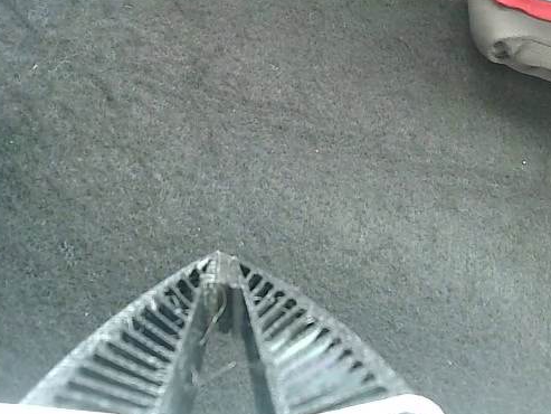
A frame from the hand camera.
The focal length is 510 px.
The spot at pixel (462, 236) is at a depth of 197 millimeters.
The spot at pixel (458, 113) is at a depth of 219 millimeters.
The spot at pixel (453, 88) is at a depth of 224 millimeters.
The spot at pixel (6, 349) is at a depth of 158 millimeters.
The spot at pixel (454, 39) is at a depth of 236 millimeters.
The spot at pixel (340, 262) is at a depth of 186 millimeters.
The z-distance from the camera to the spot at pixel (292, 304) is 112 millimeters.
